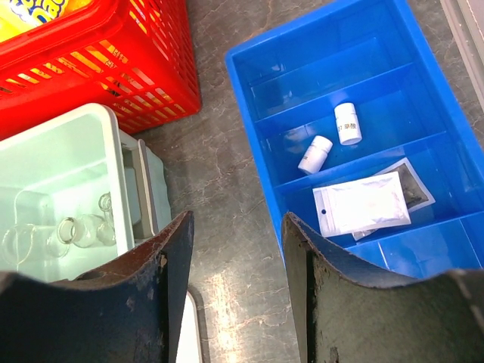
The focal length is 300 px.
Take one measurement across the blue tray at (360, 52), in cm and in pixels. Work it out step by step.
Physical size ≈ 19.5 cm
Opposite edges: (260, 177), (465, 117)
Apparent size = sqrt((465 - 260)^2 + (177 - 117)^2) = 214 px
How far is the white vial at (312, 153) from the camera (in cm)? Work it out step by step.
Physical size ≈ 2.4 cm
Opposite edges: (306, 150), (324, 160)
Apparent size = sqrt((324 - 306)^2 + (160 - 150)^2) = 21 px
Depth = focal length * physical size / apparent size = 300 * 2.4 / 21 = 34.3 cm
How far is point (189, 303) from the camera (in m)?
0.39
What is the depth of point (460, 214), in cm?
31.1
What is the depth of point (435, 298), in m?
0.04
